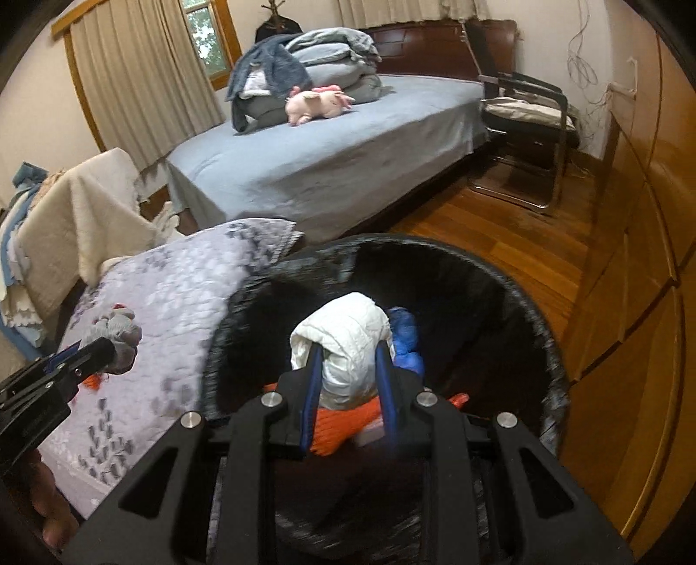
Operator: Work out how far the open bin at 478,278 is from the camera's viewpoint. Answer in centimetres. Leave out the unit.
Robot: 27.2
Operator: Which is more close to camera, the point at 344,204 or the white crumpled wad at 343,339?
Robot: white crumpled wad at 343,339
Operator: What's the distance between the open bin at 478,278 and the white crumpled wad at 343,339 (centimetres)? Leave out the unit.
Robot: 21.9
